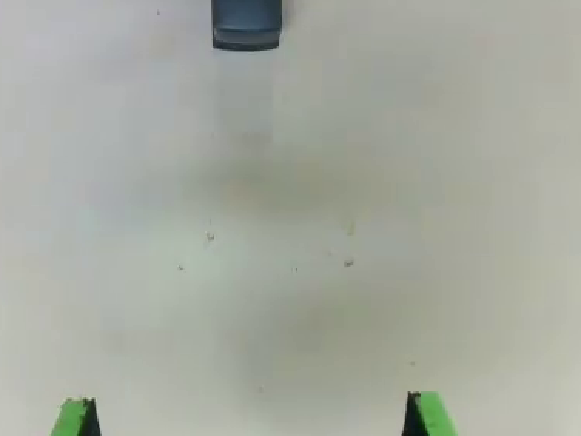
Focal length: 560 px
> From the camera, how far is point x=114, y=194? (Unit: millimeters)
roughly 293 mm
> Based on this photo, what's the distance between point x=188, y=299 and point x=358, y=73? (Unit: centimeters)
roughly 16.1 cm
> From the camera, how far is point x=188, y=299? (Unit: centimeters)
roughly 32.0 cm
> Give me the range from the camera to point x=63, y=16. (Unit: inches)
roughly 10.1 in
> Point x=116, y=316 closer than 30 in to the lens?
yes
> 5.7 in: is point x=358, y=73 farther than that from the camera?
yes
